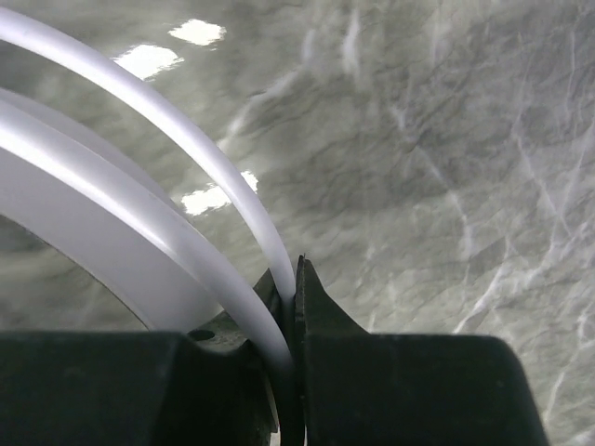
The spot at (x=18, y=199) vs the spot at (x=435, y=49): is the first one farther from the camera? Yes or no? -> No
what is distance of the spot at (x=311, y=63) to the camera
Report lengths in cm. -> 13.8 centimetres or so.
How far into the scene is the spot at (x=383, y=150), counting from the camera in cm? -> About 15.3 centimetres.
How far does the spot at (x=383, y=150) sit from the spot at (x=311, y=63) in cm? -> I get 4.5 centimetres.
Depth estimate for the spot at (x=451, y=67), please. Report lengths in cm. -> I'd estimate 13.5 centimetres.
